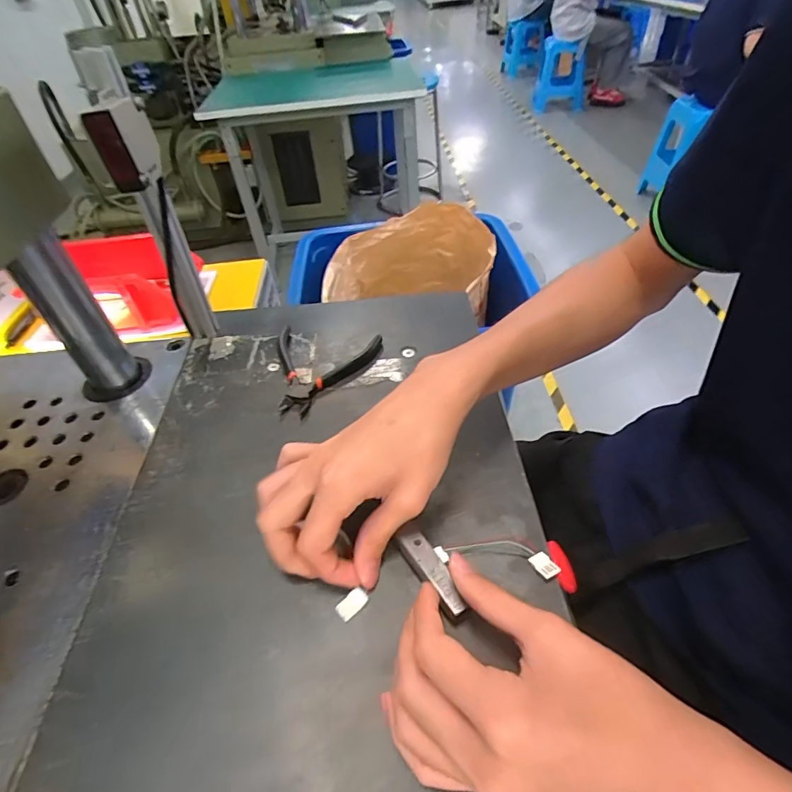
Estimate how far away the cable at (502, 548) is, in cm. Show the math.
Opposite edges: (434, 548), (561, 570)
Actual size ≈ 8.3 cm
Size in the image = √((561 - 434)² + (570 - 548)²) = 129 px
Focal length ≈ 460 px
Distance = focal length × actual size / size in the image = 460 × 8.3 / 129 = 29.6 cm
